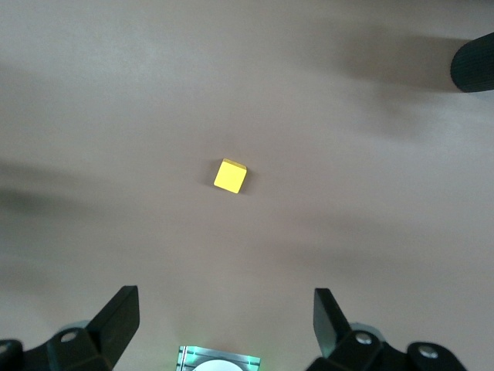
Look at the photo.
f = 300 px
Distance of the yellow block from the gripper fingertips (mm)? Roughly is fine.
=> The gap is 414mm.
